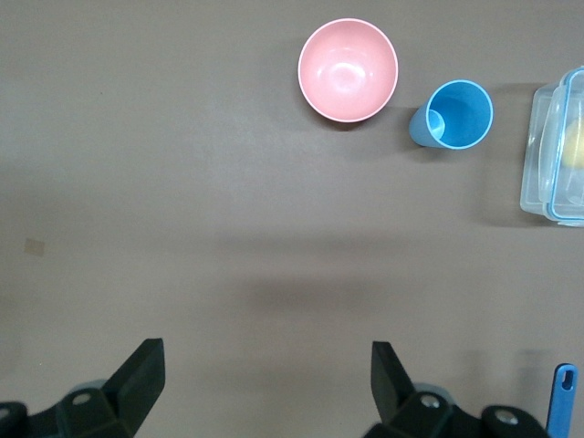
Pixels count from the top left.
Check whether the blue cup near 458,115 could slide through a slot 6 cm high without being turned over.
Nope.
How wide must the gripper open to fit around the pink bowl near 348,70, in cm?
~13.4 cm.
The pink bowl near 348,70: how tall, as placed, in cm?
~4.7 cm.
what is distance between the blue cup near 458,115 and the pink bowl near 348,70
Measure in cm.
~16.9 cm.
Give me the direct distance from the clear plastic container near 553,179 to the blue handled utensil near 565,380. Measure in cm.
~28.7 cm.
